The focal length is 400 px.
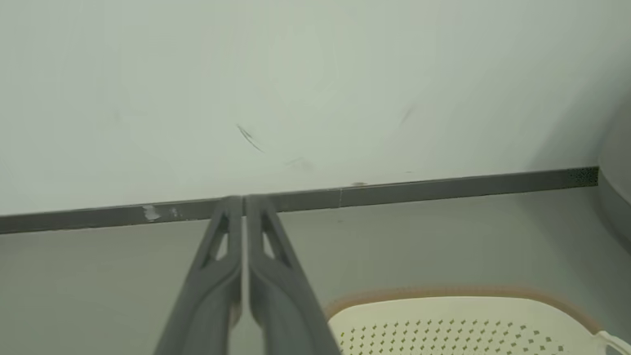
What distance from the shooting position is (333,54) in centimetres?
57.3

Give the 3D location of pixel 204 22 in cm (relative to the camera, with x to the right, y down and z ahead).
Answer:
(-14.9, -21.1, 51.4)

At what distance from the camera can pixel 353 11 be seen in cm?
53.6

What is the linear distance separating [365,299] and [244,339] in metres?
0.214

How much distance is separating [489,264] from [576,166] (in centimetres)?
27.8

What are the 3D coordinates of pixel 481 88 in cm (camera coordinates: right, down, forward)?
(25.1, -13.8, 64.7)

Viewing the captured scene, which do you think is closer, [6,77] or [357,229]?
[6,77]

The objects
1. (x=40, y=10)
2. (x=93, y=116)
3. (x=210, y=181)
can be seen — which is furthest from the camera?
(x=210, y=181)

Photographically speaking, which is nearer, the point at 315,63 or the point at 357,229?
the point at 315,63

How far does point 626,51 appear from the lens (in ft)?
2.092

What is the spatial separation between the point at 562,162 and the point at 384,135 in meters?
0.340

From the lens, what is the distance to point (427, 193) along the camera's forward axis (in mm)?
776

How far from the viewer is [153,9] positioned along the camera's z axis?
0.491 m

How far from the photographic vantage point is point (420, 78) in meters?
0.620

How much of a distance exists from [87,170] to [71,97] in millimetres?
146

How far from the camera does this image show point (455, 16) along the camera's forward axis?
0.563m

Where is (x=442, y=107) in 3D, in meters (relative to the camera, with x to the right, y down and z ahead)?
(0.197, -0.112, 0.660)

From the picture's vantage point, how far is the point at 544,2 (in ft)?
1.862

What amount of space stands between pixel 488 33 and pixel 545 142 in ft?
0.835

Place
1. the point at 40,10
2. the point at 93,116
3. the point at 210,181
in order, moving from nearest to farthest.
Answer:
1. the point at 40,10
2. the point at 93,116
3. the point at 210,181

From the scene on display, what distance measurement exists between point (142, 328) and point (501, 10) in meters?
0.678

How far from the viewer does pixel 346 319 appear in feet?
1.454

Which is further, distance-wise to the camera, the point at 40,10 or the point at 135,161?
the point at 135,161
